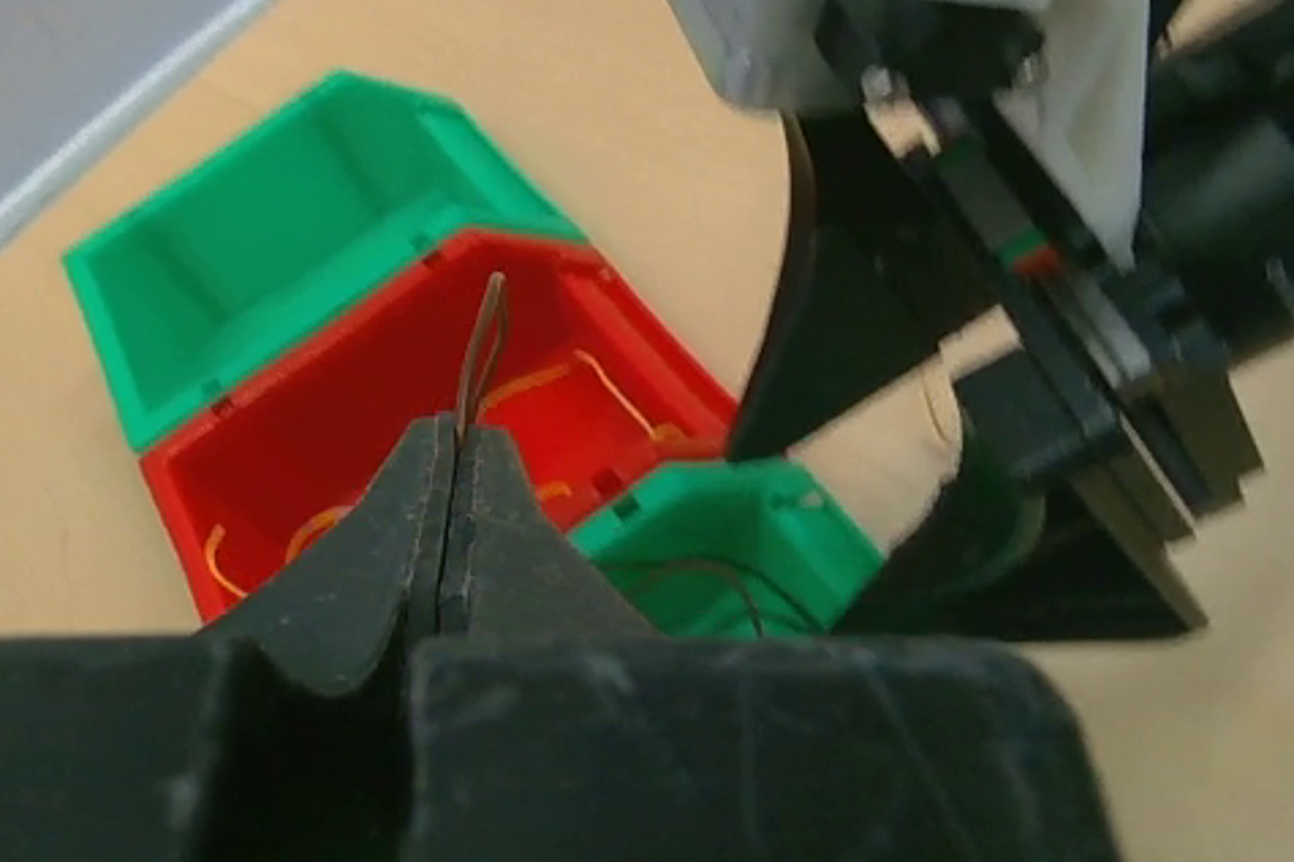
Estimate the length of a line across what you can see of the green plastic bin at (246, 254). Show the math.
Physical size ≈ 17.7 cm
Edge pixels: (91, 333), (488, 142)
Size in pixels = √((488 − 91)² + (333 − 142)²) = 441 px
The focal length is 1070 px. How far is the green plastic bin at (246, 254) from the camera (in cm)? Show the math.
Distance from the camera = focal length × physical size / size in pixels = 1070 × 17.7 / 441 = 42.9 cm
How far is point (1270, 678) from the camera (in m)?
0.288
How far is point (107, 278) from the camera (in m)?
0.426
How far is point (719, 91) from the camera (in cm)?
15.0
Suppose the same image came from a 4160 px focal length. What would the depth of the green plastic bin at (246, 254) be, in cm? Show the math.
Distance from the camera = focal length × physical size / size in pixels = 4160 × 17.7 / 441 = 167.0 cm
